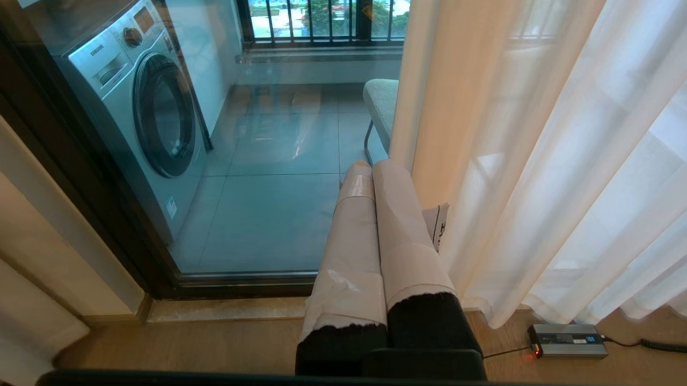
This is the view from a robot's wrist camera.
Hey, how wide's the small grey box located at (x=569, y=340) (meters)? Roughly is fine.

0.10 meters

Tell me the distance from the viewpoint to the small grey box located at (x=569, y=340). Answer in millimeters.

1183 millimeters

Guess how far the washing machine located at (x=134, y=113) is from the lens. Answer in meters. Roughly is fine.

0.79 meters

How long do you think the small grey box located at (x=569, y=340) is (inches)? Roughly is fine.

9 inches

